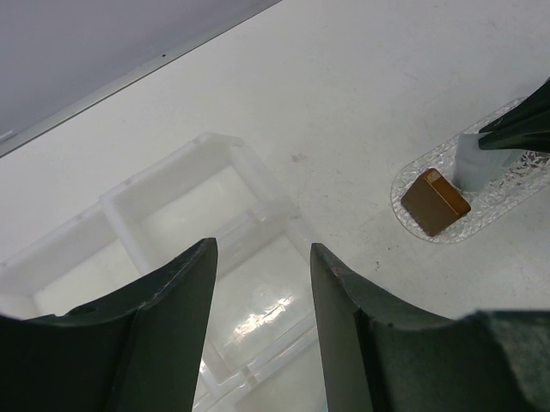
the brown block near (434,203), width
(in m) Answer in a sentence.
That'd be about 0.058 m.
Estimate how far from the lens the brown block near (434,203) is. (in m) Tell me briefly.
Somewhere near 0.359 m.
